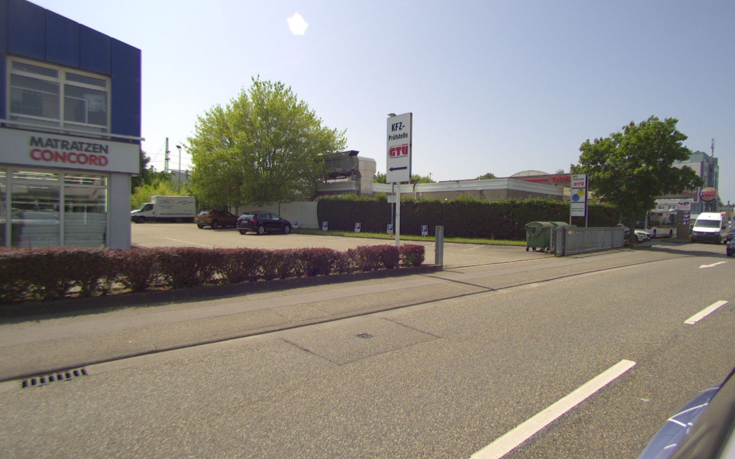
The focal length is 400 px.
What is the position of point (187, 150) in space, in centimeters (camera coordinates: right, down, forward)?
(-1680, -712, 3665)

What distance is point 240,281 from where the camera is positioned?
316 inches

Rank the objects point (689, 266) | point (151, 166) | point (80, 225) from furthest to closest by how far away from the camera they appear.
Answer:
point (151, 166) → point (689, 266) → point (80, 225)

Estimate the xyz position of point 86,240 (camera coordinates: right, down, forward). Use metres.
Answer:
(-8.81, 0.34, 12.36)

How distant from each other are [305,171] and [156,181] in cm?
2628

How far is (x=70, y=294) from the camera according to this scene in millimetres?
6112

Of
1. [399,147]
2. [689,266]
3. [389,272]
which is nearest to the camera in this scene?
[389,272]

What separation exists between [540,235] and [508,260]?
224 inches

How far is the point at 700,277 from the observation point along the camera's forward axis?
12.2 metres

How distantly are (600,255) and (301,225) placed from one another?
2301 cm

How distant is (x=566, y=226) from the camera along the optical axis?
67.6 feet

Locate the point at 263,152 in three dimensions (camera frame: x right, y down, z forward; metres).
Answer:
(-8.29, -5.92, 31.40)

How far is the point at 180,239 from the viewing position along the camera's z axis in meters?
21.9

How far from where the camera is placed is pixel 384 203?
30.5m

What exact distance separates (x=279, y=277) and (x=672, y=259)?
19.1 meters

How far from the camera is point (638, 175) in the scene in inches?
951

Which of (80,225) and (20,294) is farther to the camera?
(80,225)

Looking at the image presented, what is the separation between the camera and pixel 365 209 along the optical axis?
102 feet

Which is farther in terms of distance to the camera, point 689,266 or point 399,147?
point 689,266

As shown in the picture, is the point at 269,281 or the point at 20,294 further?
the point at 269,281

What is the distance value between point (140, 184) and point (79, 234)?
45.1m

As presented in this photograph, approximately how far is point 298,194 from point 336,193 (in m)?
6.24

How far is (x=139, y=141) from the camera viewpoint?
12820 millimetres
